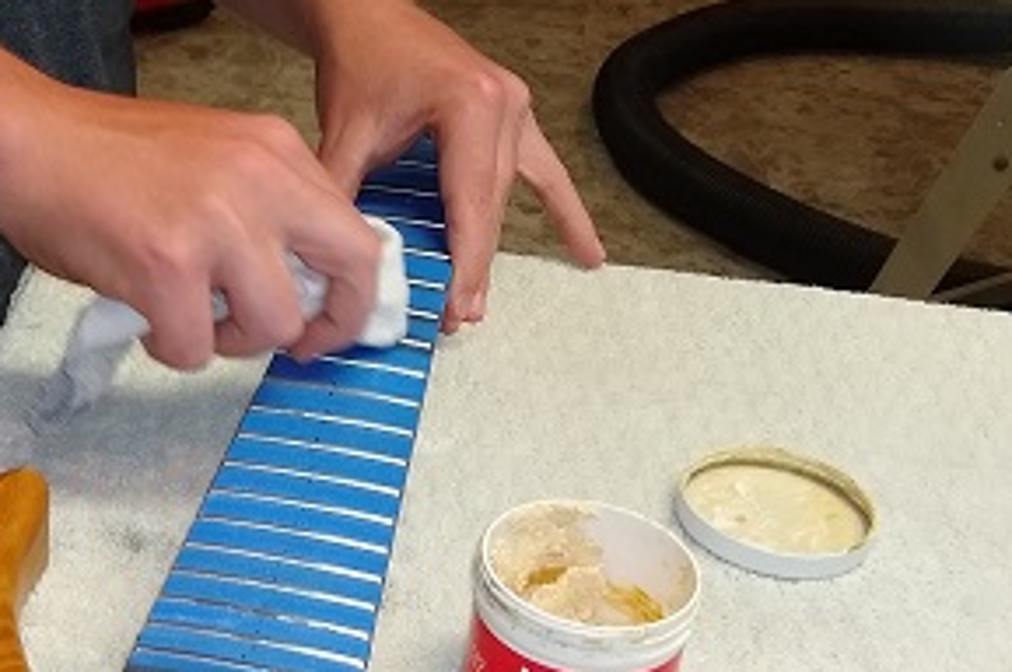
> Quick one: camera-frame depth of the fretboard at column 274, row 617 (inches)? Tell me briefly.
Depth: 33.6 in.
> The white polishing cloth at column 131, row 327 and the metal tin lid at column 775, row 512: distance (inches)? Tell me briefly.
roughly 10.6 in
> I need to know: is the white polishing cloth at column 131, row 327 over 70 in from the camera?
Nope.
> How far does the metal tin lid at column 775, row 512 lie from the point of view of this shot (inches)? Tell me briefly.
Roughly 38.1 in from the viewpoint.
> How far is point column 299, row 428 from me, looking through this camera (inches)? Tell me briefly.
Somewhere near 36.9 in.
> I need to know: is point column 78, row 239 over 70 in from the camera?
Nope.
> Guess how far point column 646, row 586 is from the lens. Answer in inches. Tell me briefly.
Roughly 35.1 in.
